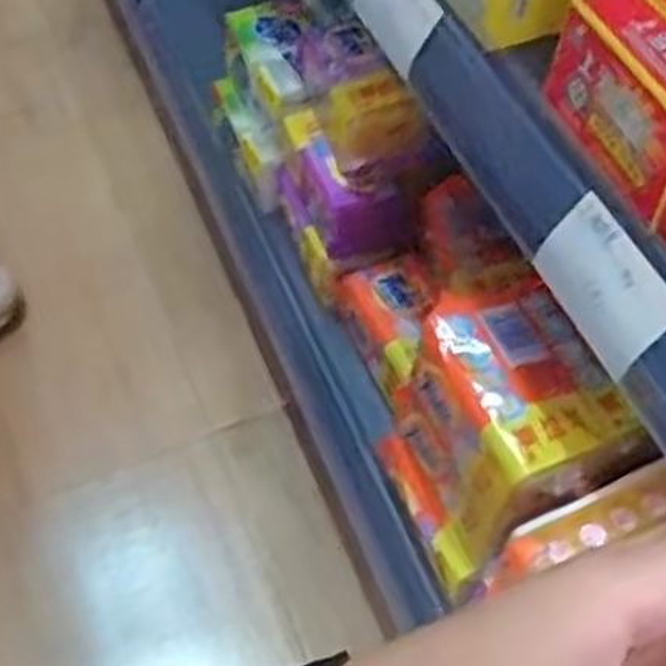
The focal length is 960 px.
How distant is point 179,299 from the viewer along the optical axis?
3.181 feet

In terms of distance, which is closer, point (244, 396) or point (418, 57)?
point (418, 57)

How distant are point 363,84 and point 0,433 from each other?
49.5cm

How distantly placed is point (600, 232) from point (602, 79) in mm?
65

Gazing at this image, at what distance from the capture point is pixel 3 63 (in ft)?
3.728

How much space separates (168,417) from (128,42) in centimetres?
48.4

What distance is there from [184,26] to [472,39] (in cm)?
68.5

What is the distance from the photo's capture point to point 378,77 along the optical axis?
0.651 metres

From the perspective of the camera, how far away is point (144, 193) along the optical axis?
103.2cm

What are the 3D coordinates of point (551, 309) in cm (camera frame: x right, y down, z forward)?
(12.8, -1.5, 56.4)

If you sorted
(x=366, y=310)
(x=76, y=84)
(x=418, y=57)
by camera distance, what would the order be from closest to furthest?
(x=418, y=57) < (x=366, y=310) < (x=76, y=84)

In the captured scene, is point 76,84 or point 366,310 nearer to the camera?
point 366,310

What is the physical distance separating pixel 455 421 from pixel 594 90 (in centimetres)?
21.3

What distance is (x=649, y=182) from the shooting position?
15.39 inches

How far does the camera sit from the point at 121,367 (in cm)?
94.5

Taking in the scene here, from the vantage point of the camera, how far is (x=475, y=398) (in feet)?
1.701

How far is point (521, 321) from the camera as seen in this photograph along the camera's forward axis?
21.64 inches

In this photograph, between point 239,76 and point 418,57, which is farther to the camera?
point 239,76

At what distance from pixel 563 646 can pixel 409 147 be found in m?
0.490

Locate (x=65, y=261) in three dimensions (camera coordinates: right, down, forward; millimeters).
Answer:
(-283, -77, 1010)

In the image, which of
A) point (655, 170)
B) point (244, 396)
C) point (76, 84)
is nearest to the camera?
point (655, 170)

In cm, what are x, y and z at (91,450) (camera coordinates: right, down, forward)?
(-22.1, 10.7, 89.0)

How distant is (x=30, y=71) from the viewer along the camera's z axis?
1.125 metres
